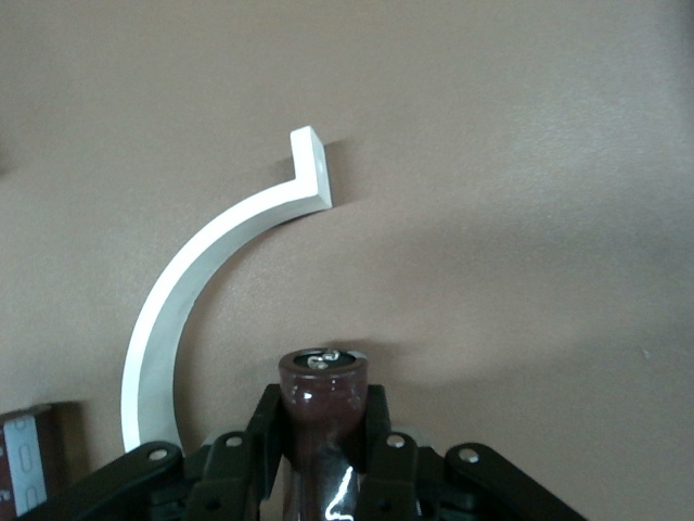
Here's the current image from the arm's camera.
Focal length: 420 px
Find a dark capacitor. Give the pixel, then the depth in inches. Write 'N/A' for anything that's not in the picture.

(322, 407), 5.2 inches

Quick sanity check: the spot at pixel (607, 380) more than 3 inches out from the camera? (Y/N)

Y

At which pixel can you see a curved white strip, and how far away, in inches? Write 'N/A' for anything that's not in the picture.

(178, 290), 6.0 inches

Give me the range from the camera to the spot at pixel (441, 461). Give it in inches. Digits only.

4.6

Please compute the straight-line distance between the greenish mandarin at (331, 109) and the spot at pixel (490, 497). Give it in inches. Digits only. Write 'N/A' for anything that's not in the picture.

N/A

